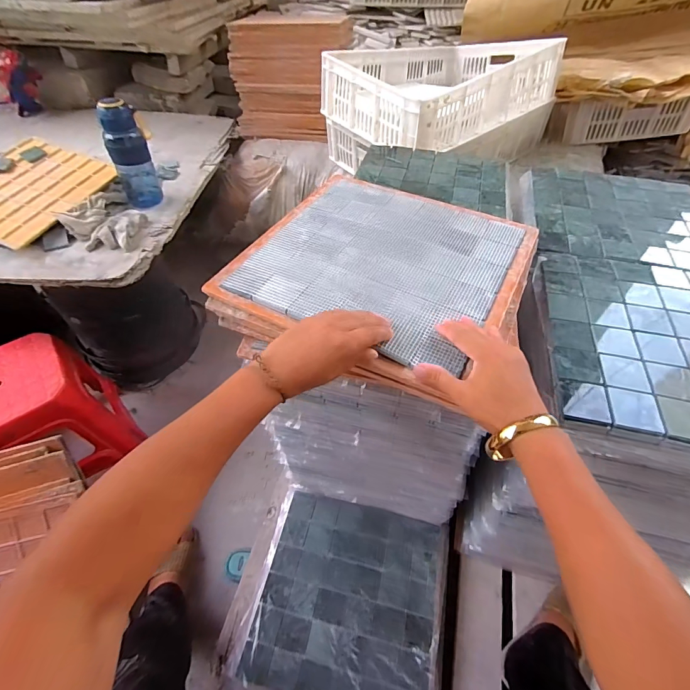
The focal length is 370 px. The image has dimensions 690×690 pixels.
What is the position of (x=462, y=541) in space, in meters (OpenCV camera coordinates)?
(0.241, 0.403, 0.767)

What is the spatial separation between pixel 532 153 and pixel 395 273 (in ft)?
3.225

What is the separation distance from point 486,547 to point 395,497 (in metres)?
0.250

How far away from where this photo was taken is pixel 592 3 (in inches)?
41.29

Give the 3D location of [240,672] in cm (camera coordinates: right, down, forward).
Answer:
(-16.9, 52.8, 60.3)

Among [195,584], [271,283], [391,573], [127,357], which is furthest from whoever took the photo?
[127,357]

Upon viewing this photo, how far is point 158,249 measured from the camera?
2.903 ft

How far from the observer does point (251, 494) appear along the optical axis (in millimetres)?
991

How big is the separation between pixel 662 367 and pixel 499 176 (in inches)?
19.78

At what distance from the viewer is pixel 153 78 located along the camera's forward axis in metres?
1.376

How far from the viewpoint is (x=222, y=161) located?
1.261 meters

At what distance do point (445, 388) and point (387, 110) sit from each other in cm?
80.2

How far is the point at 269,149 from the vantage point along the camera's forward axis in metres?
1.267

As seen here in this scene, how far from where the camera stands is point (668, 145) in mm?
1361

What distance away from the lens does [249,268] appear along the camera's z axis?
0.498m

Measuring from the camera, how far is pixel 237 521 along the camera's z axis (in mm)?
946

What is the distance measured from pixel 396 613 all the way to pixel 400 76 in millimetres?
1425

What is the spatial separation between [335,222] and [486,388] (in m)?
0.346

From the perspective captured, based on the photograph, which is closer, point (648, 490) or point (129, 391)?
point (648, 490)

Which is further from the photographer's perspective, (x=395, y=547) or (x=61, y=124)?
(x=61, y=124)

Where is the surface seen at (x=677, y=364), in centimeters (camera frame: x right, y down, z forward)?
(40.0, 2.4, 45.0)

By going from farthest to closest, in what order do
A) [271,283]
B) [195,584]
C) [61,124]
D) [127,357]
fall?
[61,124] → [127,357] → [195,584] → [271,283]

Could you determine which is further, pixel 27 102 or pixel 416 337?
pixel 27 102
